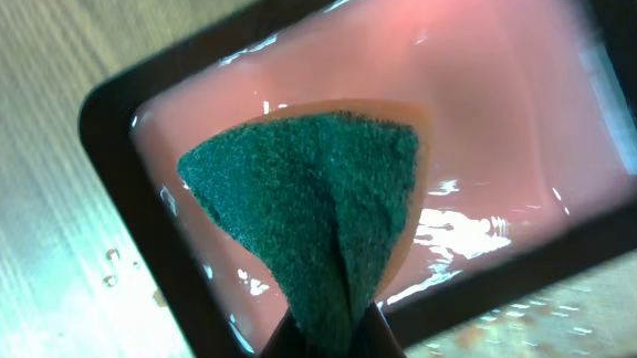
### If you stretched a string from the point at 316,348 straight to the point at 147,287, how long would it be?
8.1 inches

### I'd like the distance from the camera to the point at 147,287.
9.2 inches

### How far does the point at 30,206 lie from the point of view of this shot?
9.2 inches

